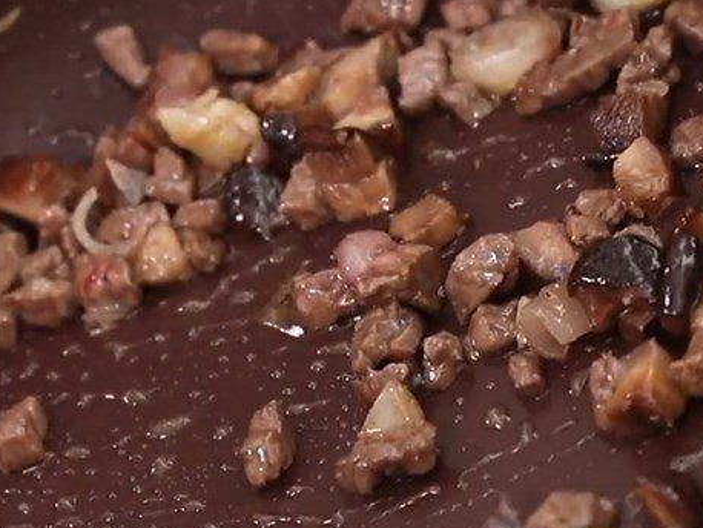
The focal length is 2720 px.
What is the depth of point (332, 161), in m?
0.425
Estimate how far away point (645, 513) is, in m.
0.372
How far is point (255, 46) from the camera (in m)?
0.453
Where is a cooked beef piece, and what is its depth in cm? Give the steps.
Position in the image: (579, 65)
Endpoints: (519, 111), (633, 25)
Size in the image = sqrt((633 - 519)^2 + (111 - 25)^2) = 143 px
Real size ≈ 2.2 cm
Depth = focal length * real size / size in the image = 2720 * 2.2 / 143 = 41.8 cm
